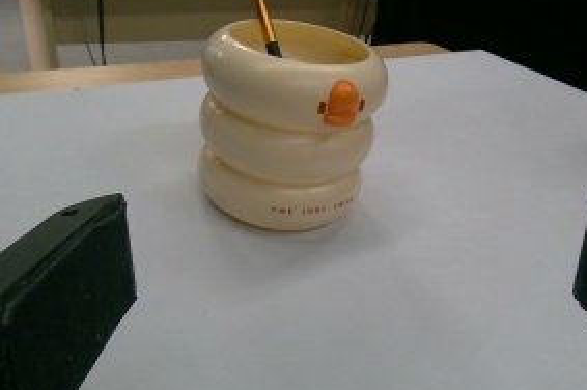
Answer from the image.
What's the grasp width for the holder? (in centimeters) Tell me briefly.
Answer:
roughly 9.4 cm
